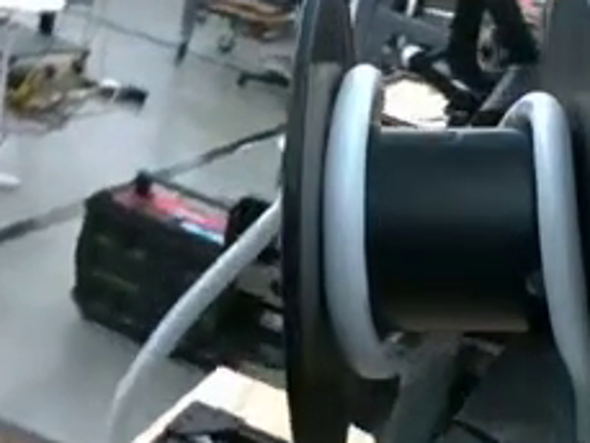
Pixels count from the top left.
The camera sees the spot at (240, 395) at a depth of 104cm.
Seen from the camera, the spot at (6, 387) lies at a depth of 246cm.
The distance separating the spot at (405, 181) and the spot at (519, 385) is roughly 3cm.
The range from the camera to the spot at (457, 282) is 10cm.
The segment joining the spot at (42, 150) and the spot at (240, 395) has a length of 323cm.
The camera depth at the spot at (405, 181) is 11cm.
Comparing the spot at (465, 238) and the spot at (42, 150), the more distant object is the spot at (42, 150).
